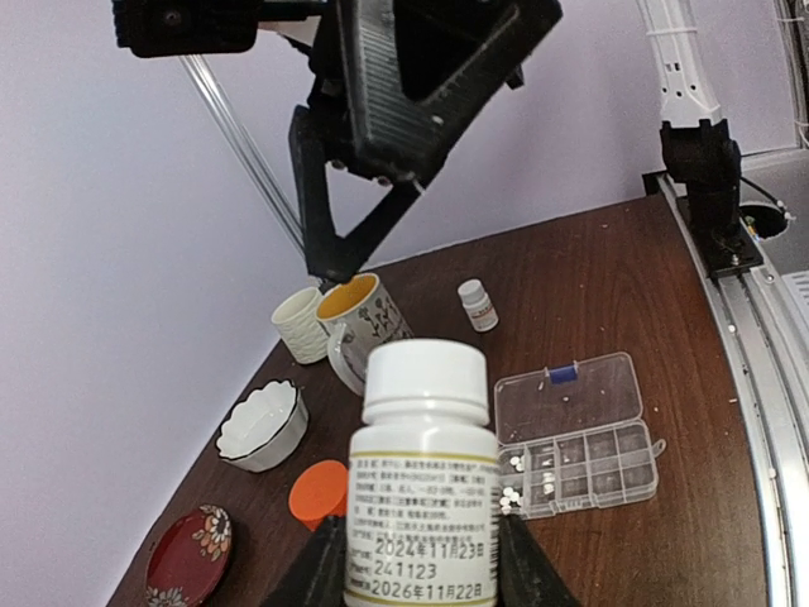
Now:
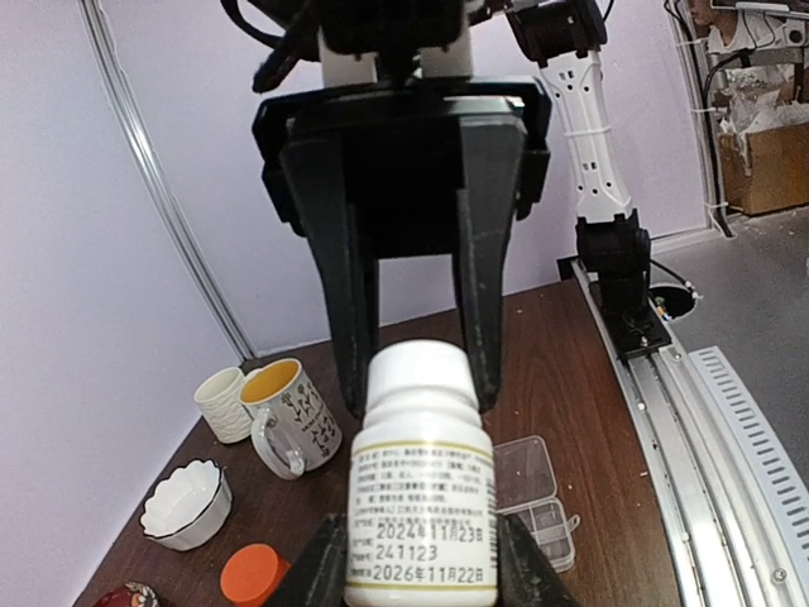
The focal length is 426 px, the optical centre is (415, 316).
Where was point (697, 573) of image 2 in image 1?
[781, 515]
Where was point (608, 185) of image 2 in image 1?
[693, 88]
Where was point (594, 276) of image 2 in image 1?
[682, 189]
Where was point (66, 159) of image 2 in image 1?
[128, 101]
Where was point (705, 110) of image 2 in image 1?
[794, 20]
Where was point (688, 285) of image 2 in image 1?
[780, 204]
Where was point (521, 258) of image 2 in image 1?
[605, 172]
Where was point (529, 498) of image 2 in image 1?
[612, 419]
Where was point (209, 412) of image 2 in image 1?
[286, 333]
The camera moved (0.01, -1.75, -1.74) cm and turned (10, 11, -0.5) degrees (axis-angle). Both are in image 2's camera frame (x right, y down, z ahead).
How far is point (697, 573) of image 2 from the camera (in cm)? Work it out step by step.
Match in image 1: (781, 515)
Lens distortion: too large to triangulate
Estimated depth ≈ 22.6 cm
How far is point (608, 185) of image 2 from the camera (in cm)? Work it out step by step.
Match in image 1: (693, 88)
Lens distortion: too large to triangulate
Estimated depth ≈ 42.6 cm
